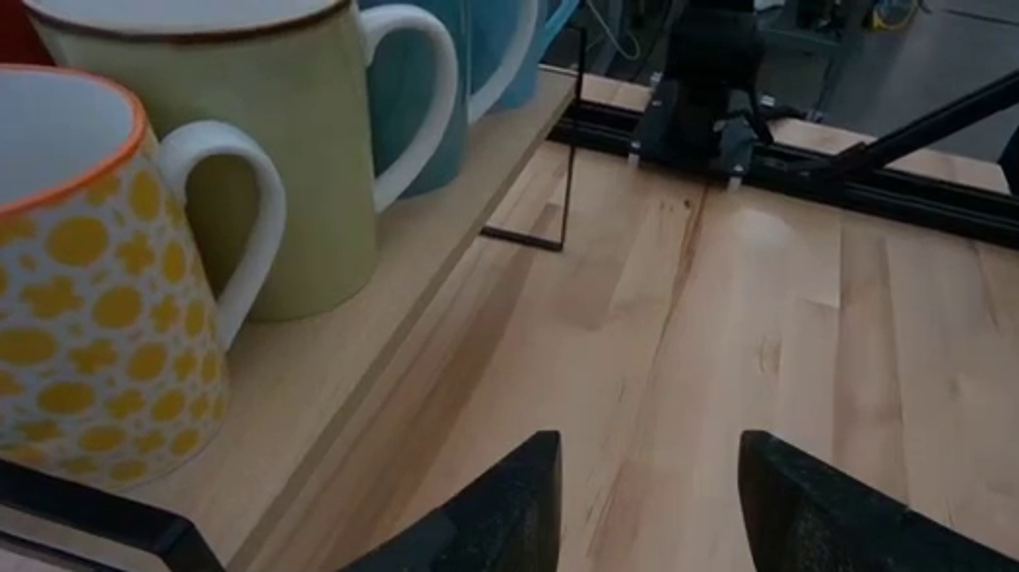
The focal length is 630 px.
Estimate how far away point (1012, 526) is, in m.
0.404
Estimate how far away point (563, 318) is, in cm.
49.2
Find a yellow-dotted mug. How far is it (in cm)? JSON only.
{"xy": [103, 326], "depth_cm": 15.9}
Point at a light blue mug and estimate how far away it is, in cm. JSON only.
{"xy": [400, 70], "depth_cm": 26.1}
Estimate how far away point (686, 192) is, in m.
0.638
